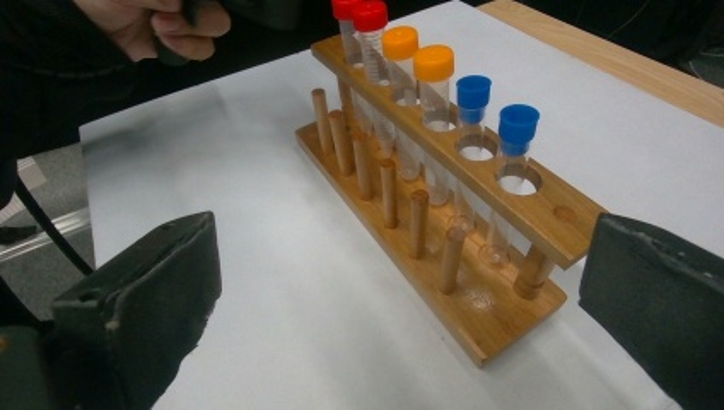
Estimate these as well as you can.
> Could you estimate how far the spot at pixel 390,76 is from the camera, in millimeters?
223 millimeters from the camera.
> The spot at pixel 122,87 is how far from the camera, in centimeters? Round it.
Around 30 centimeters.
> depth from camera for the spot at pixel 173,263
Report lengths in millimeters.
The spot at pixel 173,263 sits about 70 millimeters away.
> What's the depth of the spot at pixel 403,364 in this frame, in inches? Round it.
8 inches, roughly.
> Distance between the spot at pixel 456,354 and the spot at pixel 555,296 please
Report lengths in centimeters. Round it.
Roughly 7 centimeters.
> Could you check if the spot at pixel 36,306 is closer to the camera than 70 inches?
yep
